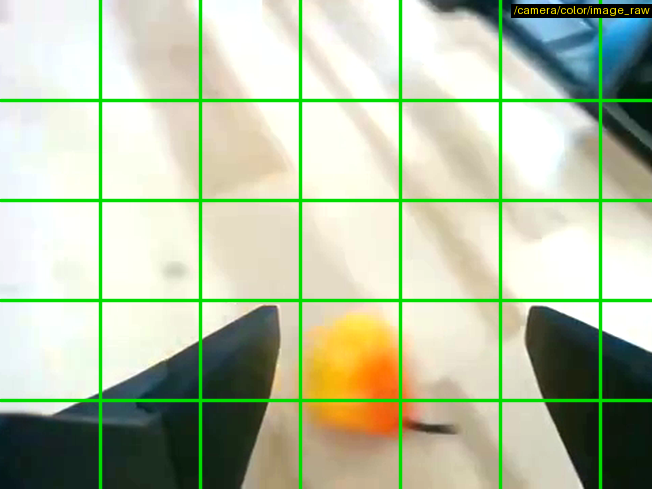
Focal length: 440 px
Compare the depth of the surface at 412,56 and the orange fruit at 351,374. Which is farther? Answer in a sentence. It's the surface at 412,56.
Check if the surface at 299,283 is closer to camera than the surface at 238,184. yes
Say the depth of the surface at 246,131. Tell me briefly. About 19 centimetres from the camera.
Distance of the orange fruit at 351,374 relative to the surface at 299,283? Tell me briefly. Estimated: 5 centimetres.
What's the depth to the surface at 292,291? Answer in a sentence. I'd estimate 15 centimetres.
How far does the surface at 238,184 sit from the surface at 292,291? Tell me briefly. Around 5 centimetres.
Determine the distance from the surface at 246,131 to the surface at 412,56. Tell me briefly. approx 10 centimetres
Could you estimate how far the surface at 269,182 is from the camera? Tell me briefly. 18 centimetres from the camera.
